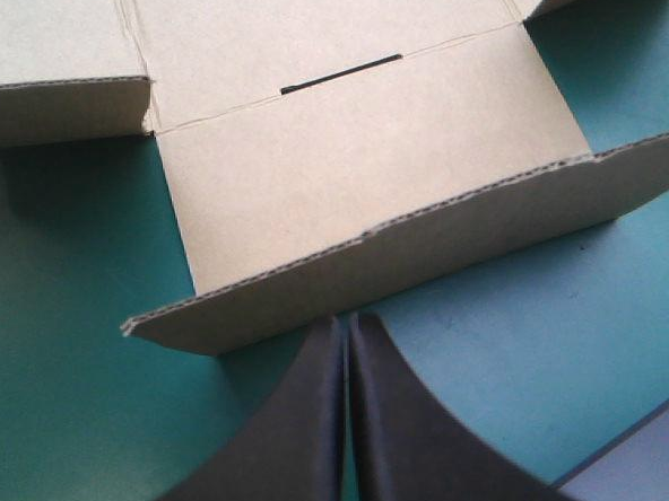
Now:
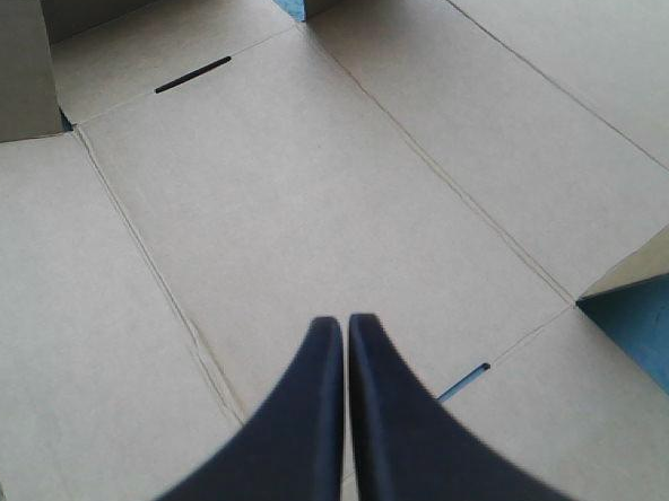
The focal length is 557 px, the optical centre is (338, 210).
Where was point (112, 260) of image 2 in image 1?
[60, 62]
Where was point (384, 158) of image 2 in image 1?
out of view
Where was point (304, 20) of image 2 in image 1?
out of view
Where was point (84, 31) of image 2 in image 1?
out of view
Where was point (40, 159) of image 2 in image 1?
out of view
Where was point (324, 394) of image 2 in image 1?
on the gripper
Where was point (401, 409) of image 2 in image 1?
on the gripper
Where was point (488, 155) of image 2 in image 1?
out of view
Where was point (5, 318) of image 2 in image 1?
out of view
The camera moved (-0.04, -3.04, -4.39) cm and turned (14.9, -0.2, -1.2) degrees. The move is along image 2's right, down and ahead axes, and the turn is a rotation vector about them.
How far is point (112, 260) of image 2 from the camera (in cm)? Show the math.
In image 1: (60, 62)
Lens distortion: small
With the camera's turn undone = (60, 62) rotated by (-14.9, 0.2, 1.2) degrees = (74, 205)
Parallax in y = 205 − 260 = -55 px
Pixels from centre = 205 − 210 = -5 px
Depth = (focal length × move down − pixels from centre × move ahead) ÷ parallax = (557 × (-3.04) − (-5) × (-4.39)) ÷ (-55) = (-1693.28 − 21.95) ÷ (-55) = -1715.23 ÷ (-55) = 31.2 cm
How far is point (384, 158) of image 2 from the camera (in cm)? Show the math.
In image 1: out of view, so can't triangulate
Depth ≈ 36.1 cm
